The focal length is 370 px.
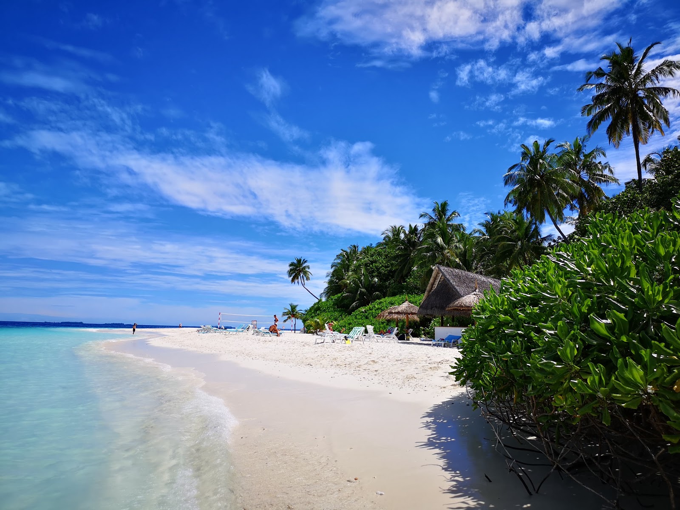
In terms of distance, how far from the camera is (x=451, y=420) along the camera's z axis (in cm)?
514

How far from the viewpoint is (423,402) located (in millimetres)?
6184

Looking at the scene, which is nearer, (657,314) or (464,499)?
(657,314)

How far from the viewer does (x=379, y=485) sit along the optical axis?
3402 mm

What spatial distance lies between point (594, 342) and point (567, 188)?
24.3 meters

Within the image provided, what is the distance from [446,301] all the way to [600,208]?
389 inches

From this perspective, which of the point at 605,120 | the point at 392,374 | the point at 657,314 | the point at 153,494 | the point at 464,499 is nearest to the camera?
the point at 657,314

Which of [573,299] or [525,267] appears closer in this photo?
[573,299]

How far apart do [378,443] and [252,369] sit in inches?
307

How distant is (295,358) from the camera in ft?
43.0

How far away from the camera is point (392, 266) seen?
3331 centimetres

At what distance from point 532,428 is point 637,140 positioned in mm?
22508

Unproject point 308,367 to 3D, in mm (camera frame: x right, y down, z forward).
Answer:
(-941, 3387, 11062)

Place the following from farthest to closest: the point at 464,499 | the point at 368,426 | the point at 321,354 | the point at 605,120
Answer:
the point at 605,120
the point at 321,354
the point at 368,426
the point at 464,499

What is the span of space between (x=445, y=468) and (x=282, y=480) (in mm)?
1618

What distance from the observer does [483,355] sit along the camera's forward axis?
11.2 feet

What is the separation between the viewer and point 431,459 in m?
3.92

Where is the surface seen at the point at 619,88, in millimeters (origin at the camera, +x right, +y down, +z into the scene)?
(15078, -8964, 19781)

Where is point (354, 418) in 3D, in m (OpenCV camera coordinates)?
(0.22, 2.47, 5.55)

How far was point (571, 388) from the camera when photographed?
87.0 inches

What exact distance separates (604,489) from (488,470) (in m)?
0.92

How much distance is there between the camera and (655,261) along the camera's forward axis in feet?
7.01

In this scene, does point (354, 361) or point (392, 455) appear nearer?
point (392, 455)
